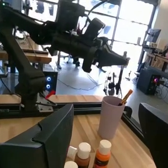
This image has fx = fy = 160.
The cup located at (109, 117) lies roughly 15.8 in from the fingertips.
